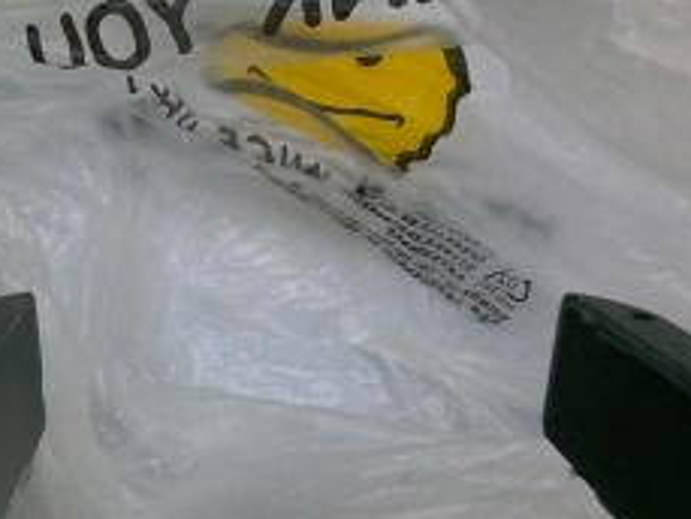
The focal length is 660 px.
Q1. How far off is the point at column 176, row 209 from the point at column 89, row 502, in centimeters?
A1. approximately 11.5 cm

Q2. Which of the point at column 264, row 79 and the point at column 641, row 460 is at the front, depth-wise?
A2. the point at column 641, row 460

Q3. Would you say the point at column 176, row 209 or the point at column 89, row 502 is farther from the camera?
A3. the point at column 176, row 209

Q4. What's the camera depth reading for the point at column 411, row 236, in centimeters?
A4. approximately 23.7 cm

